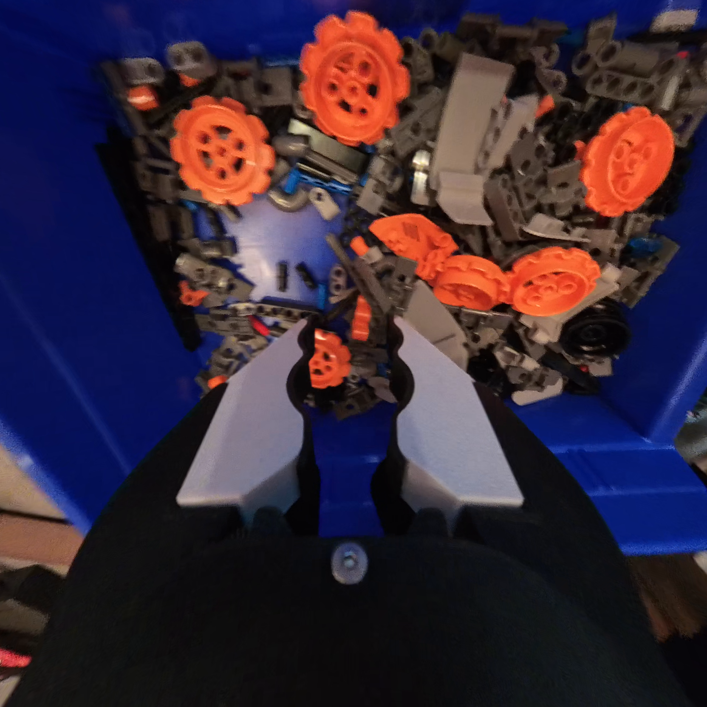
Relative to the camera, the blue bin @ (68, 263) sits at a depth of 0.115 m.
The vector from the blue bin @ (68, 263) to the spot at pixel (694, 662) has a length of 0.496 m.
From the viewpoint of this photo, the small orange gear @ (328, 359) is 0.180 m away.
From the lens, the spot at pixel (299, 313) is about 0.176 m away.
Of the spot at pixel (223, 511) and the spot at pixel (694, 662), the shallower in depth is the spot at pixel (223, 511).
